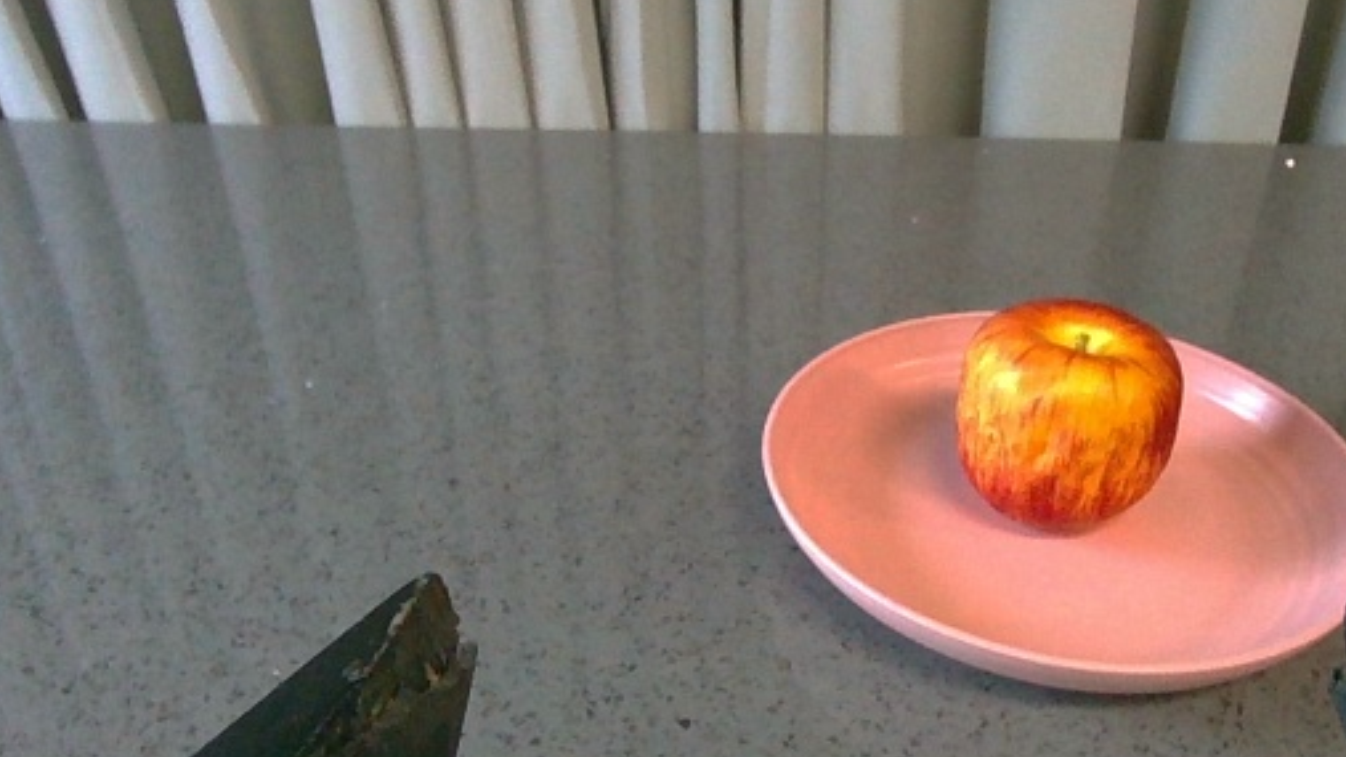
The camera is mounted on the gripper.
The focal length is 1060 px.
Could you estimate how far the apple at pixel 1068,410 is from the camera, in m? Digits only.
0.308

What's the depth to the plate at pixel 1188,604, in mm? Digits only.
315

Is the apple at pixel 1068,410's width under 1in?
no

